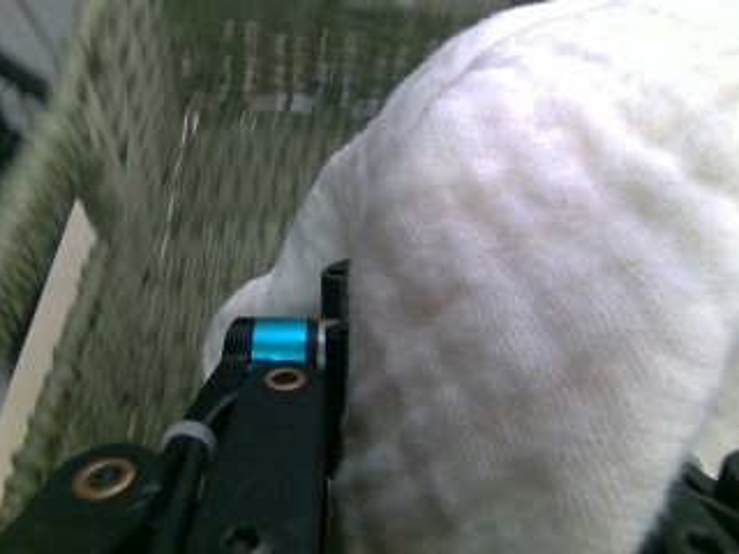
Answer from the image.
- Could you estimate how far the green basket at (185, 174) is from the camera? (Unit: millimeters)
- around 248 millimeters
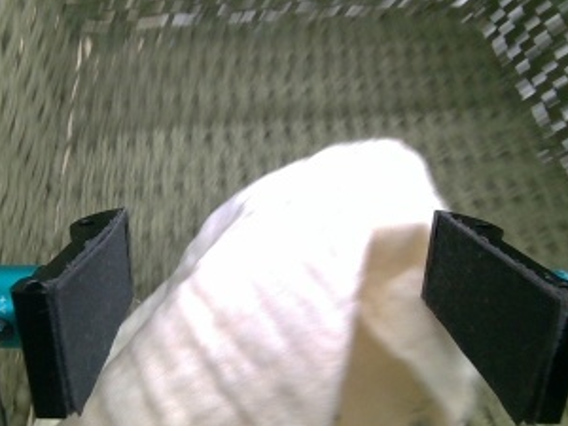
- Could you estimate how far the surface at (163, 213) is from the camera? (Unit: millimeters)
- around 187 millimeters
